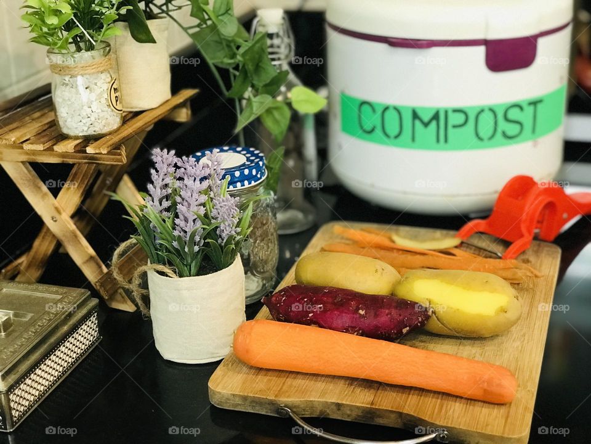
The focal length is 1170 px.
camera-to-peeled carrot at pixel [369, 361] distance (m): 0.834
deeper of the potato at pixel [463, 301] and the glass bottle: glass bottle
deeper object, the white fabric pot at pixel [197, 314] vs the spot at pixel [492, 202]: spot at pixel [492, 202]
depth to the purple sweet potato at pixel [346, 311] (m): 0.863
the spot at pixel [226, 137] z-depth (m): 1.281
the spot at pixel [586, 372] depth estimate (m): 0.880
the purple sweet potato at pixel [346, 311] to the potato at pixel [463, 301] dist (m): 0.087
